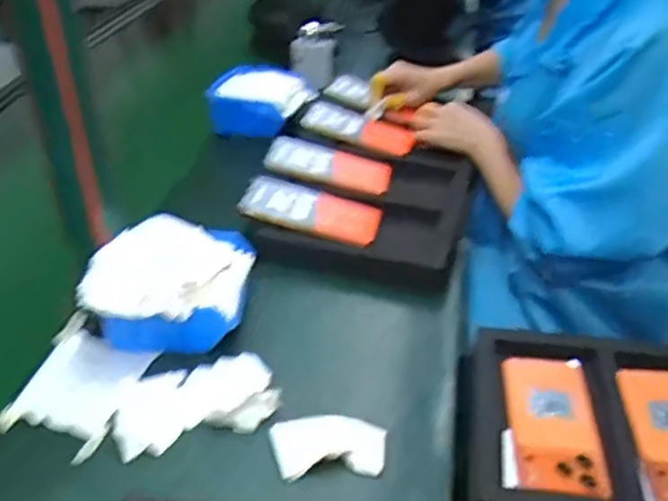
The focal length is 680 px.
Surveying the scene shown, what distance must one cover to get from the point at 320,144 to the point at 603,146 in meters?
0.382

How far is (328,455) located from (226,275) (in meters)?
0.211

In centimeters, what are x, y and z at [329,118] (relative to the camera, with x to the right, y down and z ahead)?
(-0.6, -19.9, 102.2)

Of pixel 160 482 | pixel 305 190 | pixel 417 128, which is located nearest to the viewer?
pixel 160 482

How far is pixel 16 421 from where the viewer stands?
0.582 meters

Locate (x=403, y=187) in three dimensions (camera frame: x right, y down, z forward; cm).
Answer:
(9.0, -8.2, 88.6)

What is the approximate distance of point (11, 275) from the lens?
680mm

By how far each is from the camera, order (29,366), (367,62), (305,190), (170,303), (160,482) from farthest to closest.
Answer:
(367,62), (305,190), (29,366), (170,303), (160,482)

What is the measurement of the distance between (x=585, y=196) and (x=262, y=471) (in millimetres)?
441

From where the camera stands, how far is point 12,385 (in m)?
0.672

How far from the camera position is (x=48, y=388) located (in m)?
0.606

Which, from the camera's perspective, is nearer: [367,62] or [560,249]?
[560,249]

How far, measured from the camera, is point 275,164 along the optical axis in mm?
879

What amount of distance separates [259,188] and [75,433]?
14.45 inches

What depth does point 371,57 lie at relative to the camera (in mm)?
1305

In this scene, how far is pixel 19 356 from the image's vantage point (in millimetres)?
678

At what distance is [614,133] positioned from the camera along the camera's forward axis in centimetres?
71.2

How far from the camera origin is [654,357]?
0.694 meters

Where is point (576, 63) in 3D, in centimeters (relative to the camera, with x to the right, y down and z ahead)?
(25.9, -19.9, 72.6)

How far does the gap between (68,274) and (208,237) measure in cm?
14.5

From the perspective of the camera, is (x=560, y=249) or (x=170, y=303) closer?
(x=170, y=303)

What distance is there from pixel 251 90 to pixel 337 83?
14.1 cm

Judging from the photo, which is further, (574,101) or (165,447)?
(574,101)
